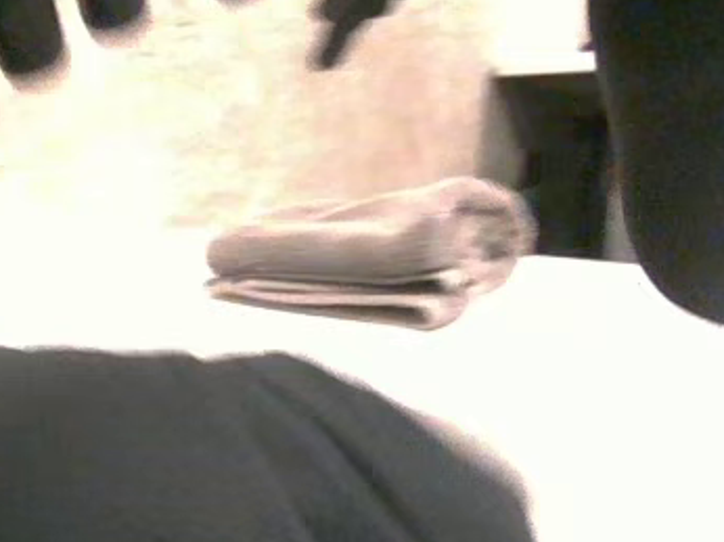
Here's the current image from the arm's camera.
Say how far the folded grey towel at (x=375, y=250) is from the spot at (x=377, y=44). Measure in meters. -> ~0.844 metres
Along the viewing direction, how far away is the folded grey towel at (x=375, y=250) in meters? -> The depth is 0.595 metres.
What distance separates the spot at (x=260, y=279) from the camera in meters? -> I'd say 0.638 metres.
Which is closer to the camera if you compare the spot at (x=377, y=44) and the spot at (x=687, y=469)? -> The spot at (x=687, y=469) is closer.
